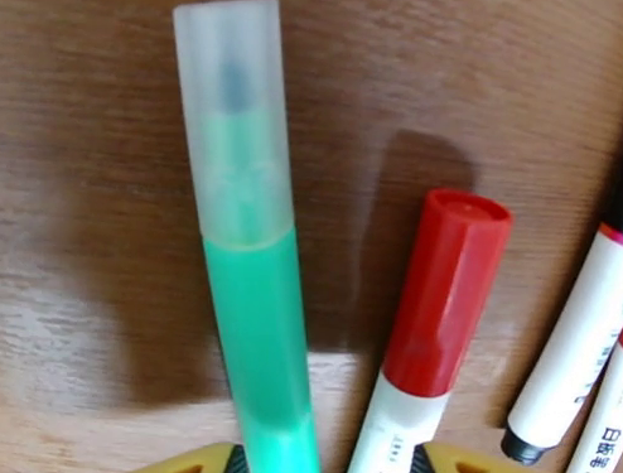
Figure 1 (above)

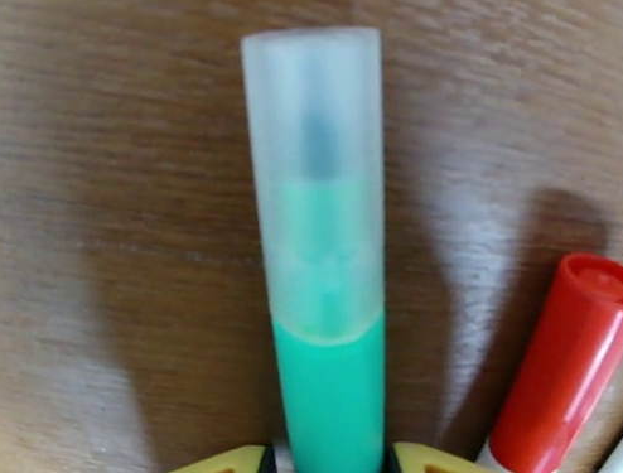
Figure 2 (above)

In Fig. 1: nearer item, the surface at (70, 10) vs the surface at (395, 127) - the surface at (70, 10)
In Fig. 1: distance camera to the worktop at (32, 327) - 9.1 cm
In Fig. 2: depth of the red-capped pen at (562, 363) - 7.2 cm
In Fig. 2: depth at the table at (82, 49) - 6.0 cm
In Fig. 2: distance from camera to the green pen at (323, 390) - 6.9 cm
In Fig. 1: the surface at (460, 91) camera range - 9.1 cm
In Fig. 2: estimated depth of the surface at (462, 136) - 6.9 cm
